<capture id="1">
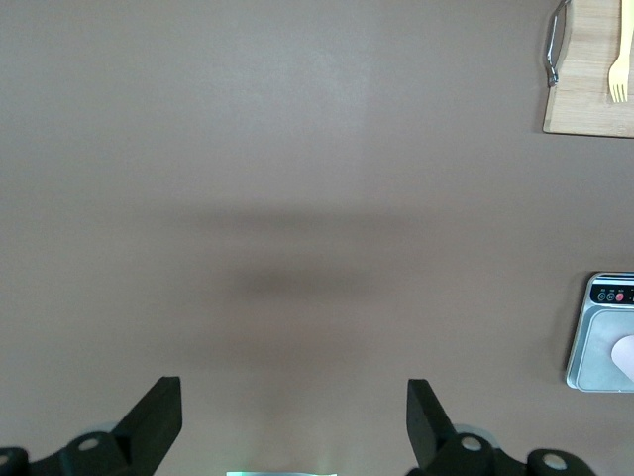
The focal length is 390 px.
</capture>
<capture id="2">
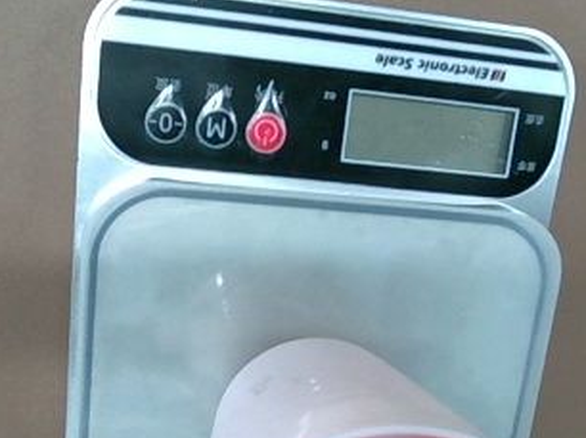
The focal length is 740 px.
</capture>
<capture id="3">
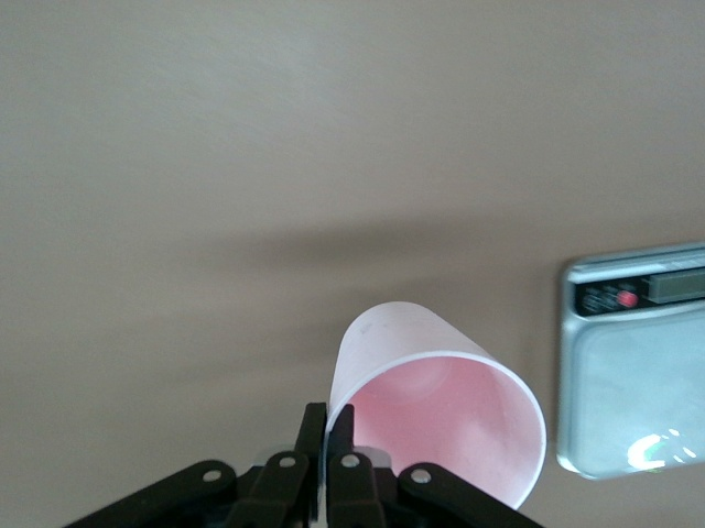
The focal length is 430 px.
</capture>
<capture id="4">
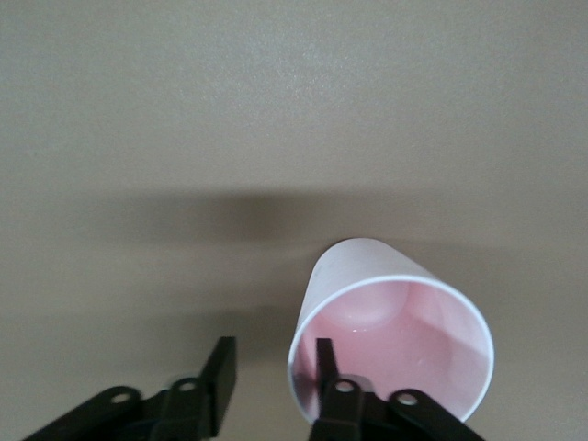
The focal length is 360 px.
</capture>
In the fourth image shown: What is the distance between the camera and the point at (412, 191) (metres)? About 0.20 m
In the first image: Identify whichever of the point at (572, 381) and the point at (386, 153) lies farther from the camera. The point at (572, 381)
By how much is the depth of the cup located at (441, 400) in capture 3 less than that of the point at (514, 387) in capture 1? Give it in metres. 0.44 m
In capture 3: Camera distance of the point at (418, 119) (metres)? About 0.31 m
